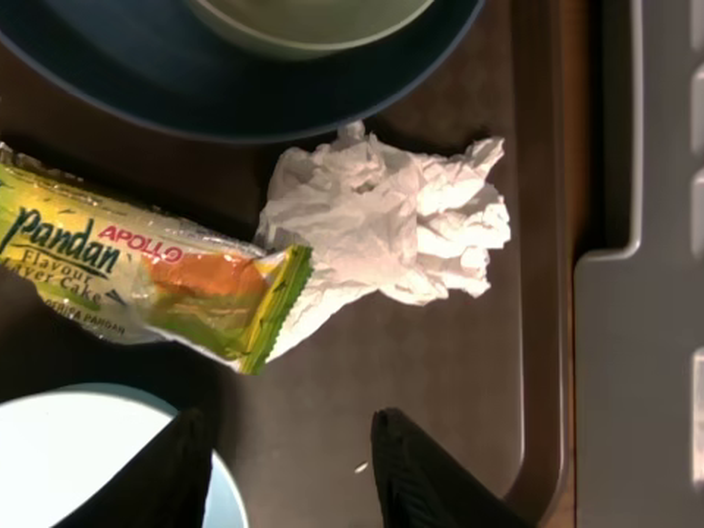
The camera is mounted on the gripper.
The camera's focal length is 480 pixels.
[request] How much more must the gripper move forward for its fingers to be level with the white bowl at (13, 468) (cm)?
[reply] 6.5 cm
[request] what's the in-plane offset to the white bowl at (13, 468) from the tool tip's line
I need it in cm.
[reply] 11.0 cm to the left, then 8.7 cm down
[request] Where do I need to move, side to side and up and down, to be pointing at the dark-blue plate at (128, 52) (cm)?
[reply] 6.3 cm to the left, then 6.5 cm up
[request] Suppose you drive the end effector forward by 30 cm. Would you still come up short of the dark-blue plate?
[reply] no
